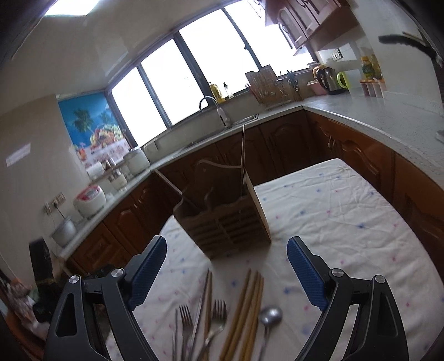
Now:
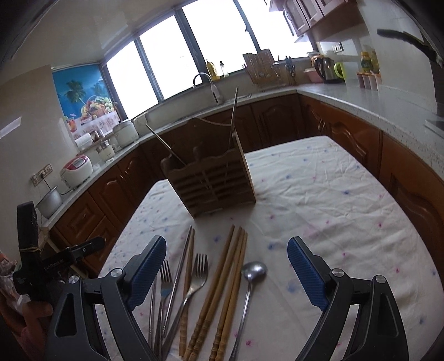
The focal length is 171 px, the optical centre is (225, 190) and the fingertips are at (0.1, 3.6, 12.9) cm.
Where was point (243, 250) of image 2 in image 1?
[260, 295]
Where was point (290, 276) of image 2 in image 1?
[304, 320]
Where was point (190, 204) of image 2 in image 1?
[206, 248]
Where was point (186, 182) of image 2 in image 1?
[200, 229]
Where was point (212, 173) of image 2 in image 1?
[226, 220]
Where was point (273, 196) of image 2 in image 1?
[288, 235]
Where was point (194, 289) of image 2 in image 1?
[214, 332]
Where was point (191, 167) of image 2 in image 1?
[203, 216]
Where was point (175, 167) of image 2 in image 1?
[188, 214]
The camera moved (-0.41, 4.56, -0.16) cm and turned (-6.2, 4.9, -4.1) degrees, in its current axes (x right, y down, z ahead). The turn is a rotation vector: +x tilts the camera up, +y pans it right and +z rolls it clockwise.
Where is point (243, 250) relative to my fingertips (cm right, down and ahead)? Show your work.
Match in image 1: (260, 295)
Lens distortion: too large to triangulate
Estimated depth ≈ 22.9 cm
Right of the camera ≈ 2.5 cm
Down from the camera ≈ 8.5 cm
From the fingertips = (right, down, depth) − fingertips = (2.5, 8.5, 22.9) − (0.1, 3.6, 12.9) = (2.4, 4.9, 10.0) cm
Between the fingers? no
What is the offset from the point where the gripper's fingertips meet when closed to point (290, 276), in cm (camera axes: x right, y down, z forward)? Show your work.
Match in image 1: (304, 320)
Lens distortion: too large to triangulate
Estimated depth ≈ 17.3 cm
Right of the camera ≈ 7.7 cm
Down from the camera ≈ 10.2 cm
From the fingertips = (right, down, depth) − fingertips = (7.7, 10.2, 17.3) − (0.1, 3.6, 12.9) = (7.6, 6.6, 4.4) cm
Between the fingers? no
